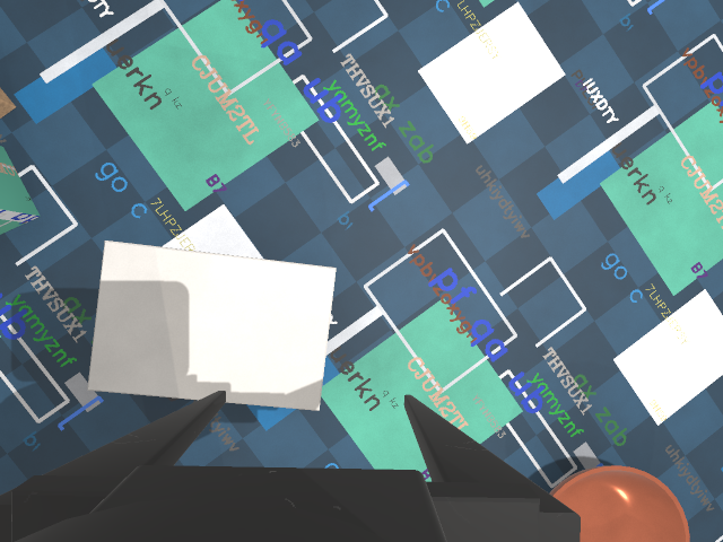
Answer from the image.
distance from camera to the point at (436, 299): 29.8 cm
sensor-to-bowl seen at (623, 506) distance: 30.7 cm
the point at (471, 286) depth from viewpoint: 30.0 cm
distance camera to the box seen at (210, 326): 22.5 cm
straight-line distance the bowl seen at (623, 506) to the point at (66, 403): 39.9 cm
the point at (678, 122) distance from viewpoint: 31.2 cm
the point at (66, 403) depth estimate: 27.7 cm
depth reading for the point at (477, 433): 30.2 cm
